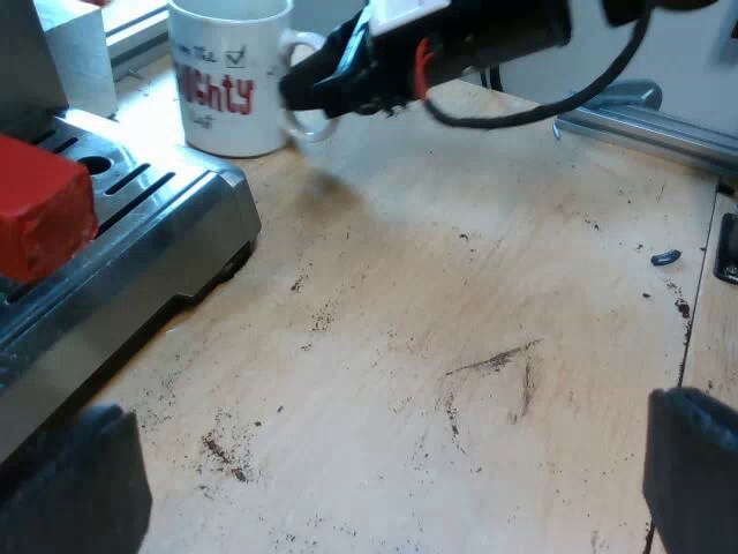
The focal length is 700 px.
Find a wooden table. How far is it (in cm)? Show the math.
Position in the image: (462, 347)
Opposite edges: (160, 329), (687, 329)
Apparent span = 687 - 160 = 527 px
Actual span ≈ 29.7 cm
Distance = focal length · actual span / apparent span = 700 · 29.7 / 527 = 39.4 cm
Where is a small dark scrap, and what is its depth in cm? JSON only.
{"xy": [664, 257], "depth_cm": 45.8}
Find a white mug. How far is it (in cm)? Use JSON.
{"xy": [231, 75], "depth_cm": 44.8}
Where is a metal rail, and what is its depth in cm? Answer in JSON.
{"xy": [646, 127], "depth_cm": 56.5}
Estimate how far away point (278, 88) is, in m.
0.475
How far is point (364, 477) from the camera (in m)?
0.311
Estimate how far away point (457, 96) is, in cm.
60.7
